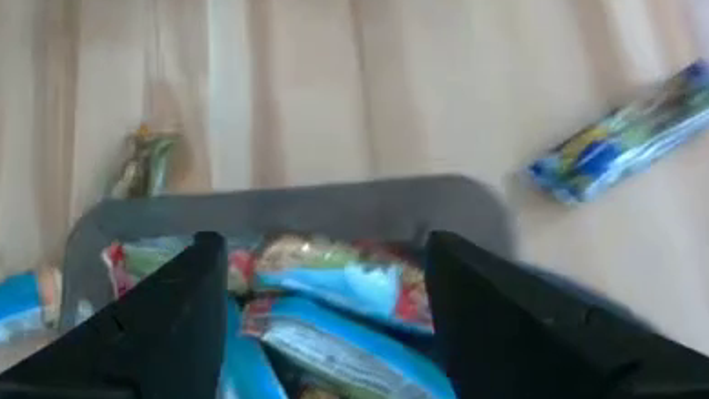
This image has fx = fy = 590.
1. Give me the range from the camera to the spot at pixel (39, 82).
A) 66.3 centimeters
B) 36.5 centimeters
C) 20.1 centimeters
B)
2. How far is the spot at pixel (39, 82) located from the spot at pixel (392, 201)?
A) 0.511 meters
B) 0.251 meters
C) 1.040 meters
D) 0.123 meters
B)
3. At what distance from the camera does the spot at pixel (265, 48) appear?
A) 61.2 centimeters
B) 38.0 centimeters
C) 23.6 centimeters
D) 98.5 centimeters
B)
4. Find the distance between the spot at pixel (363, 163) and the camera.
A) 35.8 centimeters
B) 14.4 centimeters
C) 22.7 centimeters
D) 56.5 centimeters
A)
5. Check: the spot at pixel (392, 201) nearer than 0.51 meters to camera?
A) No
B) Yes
B)
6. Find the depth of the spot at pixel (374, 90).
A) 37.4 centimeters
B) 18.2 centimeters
A)
